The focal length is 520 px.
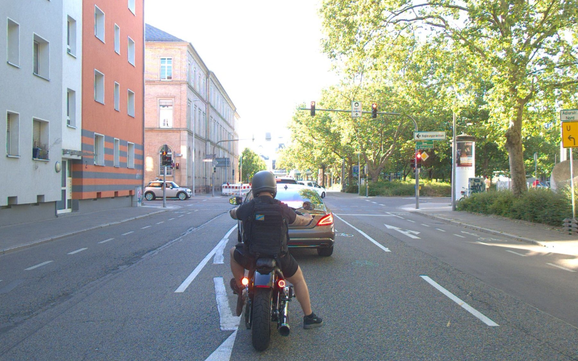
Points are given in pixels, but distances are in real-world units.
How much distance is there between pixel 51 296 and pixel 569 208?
1449cm

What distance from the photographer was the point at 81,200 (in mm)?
22107

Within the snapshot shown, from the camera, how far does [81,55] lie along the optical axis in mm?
21733

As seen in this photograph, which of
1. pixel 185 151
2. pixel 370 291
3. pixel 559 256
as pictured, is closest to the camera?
pixel 370 291

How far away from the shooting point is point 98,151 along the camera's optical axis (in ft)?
80.4

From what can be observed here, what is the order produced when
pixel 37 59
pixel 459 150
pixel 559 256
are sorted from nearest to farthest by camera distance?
pixel 559 256 → pixel 37 59 → pixel 459 150

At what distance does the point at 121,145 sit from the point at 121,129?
81cm

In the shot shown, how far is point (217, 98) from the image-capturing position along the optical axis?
69.6m

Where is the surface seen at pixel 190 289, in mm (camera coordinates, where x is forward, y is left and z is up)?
(7439, 1412, -1491)

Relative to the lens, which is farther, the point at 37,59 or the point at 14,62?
the point at 37,59

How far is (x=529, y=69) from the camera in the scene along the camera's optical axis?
2002 centimetres

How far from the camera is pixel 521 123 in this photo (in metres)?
20.9

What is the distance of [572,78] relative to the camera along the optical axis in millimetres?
21223

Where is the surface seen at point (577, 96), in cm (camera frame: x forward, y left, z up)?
(2331, -1305, 361)

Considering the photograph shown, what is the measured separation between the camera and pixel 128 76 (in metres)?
28.3

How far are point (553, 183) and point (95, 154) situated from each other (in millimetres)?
19249

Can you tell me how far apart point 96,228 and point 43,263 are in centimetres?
730

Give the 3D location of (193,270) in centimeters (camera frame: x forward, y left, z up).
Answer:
(902, 166, -150)

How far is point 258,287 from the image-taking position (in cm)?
445

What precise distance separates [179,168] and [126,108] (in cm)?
2043

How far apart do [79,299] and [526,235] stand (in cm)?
1268

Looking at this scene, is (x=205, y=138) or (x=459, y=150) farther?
(x=205, y=138)

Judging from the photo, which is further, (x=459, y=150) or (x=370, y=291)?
(x=459, y=150)
